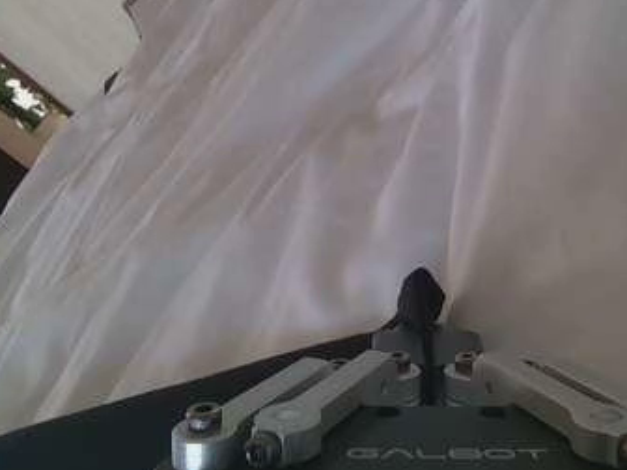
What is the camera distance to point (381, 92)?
1.212ft

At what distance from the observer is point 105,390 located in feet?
1.222

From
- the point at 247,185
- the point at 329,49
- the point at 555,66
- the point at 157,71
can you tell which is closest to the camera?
the point at 555,66

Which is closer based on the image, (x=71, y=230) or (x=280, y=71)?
(x=280, y=71)

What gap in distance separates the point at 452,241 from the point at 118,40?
4277mm

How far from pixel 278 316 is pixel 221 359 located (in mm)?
33

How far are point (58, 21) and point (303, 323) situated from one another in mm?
4365

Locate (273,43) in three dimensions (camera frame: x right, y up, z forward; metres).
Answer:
(-0.030, 0.144, 0.546)

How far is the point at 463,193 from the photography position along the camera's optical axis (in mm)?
240

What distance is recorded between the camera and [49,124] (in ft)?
17.163

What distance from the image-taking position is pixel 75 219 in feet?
2.144

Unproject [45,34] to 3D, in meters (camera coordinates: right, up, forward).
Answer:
(-1.536, 1.161, 4.292)

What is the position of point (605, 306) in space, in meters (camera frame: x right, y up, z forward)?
(0.069, -0.017, 0.168)

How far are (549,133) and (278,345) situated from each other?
0.129 metres

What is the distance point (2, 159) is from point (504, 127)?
5341 mm

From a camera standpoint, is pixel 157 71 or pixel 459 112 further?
pixel 157 71

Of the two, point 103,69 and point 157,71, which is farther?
point 103,69

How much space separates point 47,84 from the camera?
14.941 feet

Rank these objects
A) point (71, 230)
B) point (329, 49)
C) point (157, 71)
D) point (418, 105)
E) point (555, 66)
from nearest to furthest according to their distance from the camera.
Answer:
point (555, 66) < point (418, 105) < point (329, 49) < point (71, 230) < point (157, 71)

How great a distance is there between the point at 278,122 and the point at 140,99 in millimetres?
485

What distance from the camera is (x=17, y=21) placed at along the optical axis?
167.79 inches

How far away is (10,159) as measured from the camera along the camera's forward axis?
5.132 metres

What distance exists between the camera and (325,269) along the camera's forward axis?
0.288m
